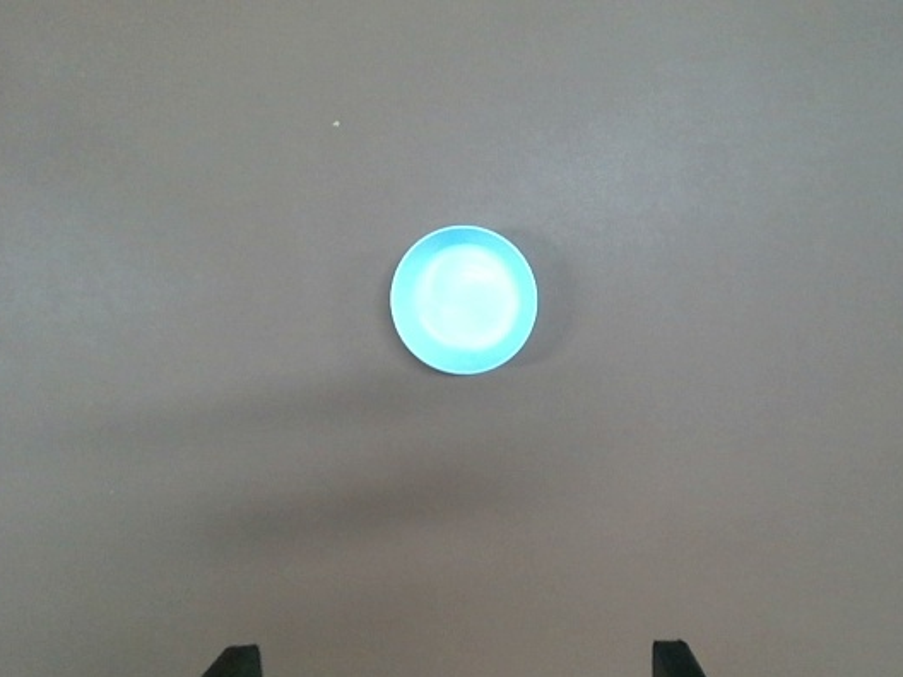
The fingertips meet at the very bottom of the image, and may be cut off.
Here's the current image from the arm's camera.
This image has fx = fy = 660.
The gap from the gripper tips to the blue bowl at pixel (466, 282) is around 447 mm.
